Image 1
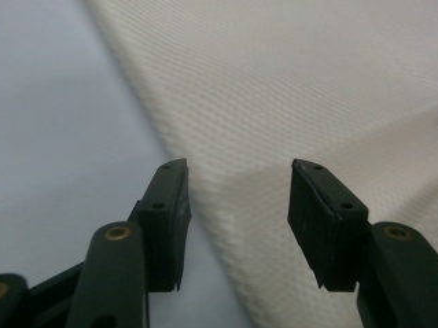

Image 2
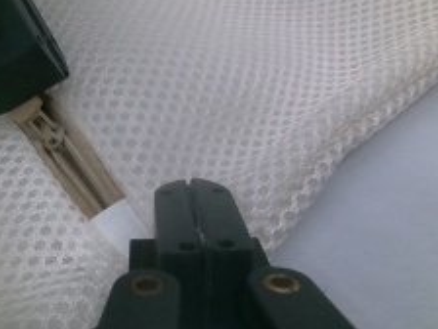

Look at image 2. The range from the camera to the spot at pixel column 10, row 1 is 0.090 meters.
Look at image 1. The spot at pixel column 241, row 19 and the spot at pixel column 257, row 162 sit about 0.113 meters from each other.
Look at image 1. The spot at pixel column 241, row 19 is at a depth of 0.206 meters.
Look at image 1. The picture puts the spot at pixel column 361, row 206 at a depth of 0.072 meters.
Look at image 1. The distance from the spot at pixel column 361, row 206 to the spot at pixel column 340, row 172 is 0.108 meters.
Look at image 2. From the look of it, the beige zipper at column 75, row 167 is 0.098 meters from the camera.
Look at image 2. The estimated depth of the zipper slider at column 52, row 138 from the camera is 0.102 meters.
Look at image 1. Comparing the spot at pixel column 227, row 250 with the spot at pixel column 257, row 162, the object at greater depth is the spot at pixel column 257, row 162.
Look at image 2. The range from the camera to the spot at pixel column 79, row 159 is 0.100 meters.
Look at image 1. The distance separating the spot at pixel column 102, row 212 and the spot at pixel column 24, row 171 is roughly 0.034 meters.
